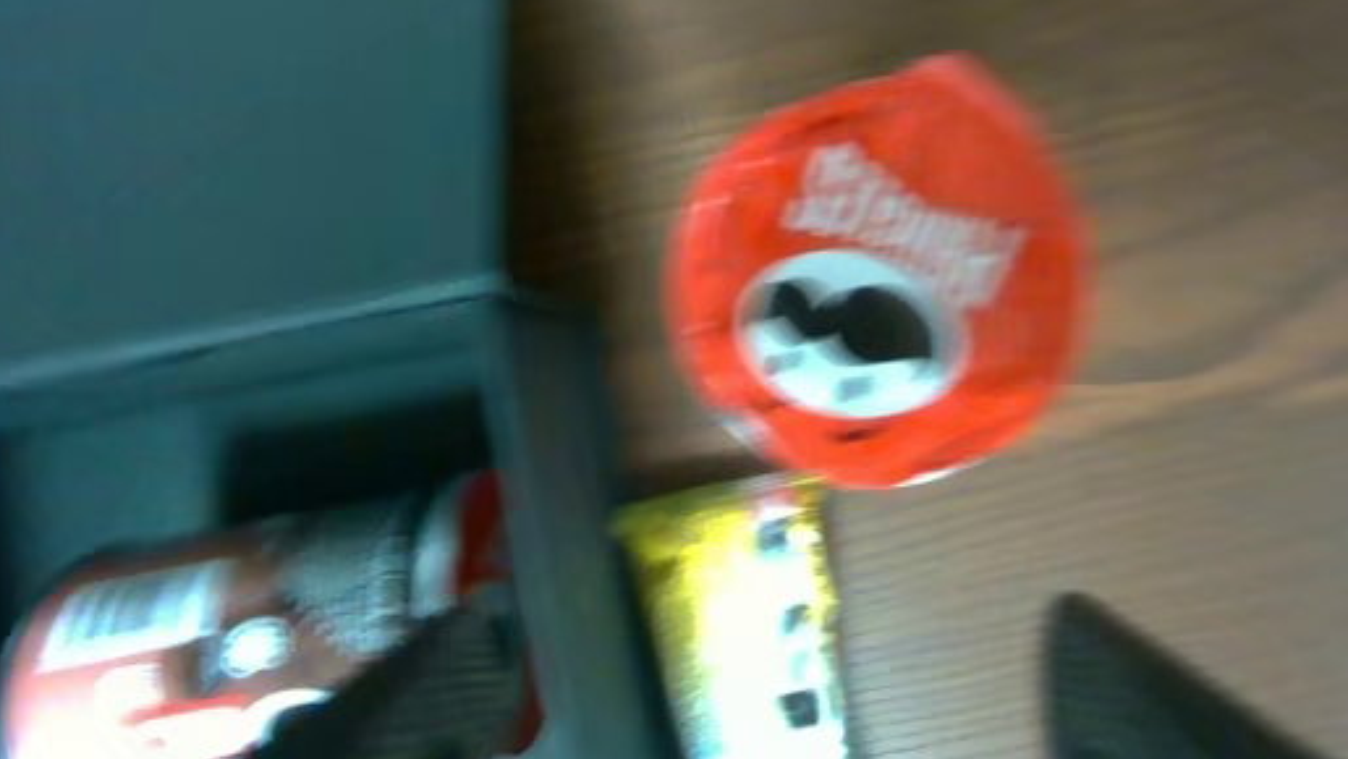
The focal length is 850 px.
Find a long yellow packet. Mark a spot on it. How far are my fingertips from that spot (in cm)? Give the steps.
Where the fingertips would meet: pixel (754, 661), depth ≈ 9.5 cm
Long yellow packet: pixel (726, 548), depth ≈ 22.4 cm
Ahead = object depth − fingertip depth = 22.4 − 9.5 = 12.9 cm
Right of the fingertips ≈ -0.8 cm
Down from the fingertips ≈ 1.8 cm
Total distance = √(ahead² + right² + down²) = √(12.9² + (-0.8)² + 1.8²) = 13.0 cm
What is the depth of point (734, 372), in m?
0.148
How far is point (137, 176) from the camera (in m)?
0.194
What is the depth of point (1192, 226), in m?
0.240
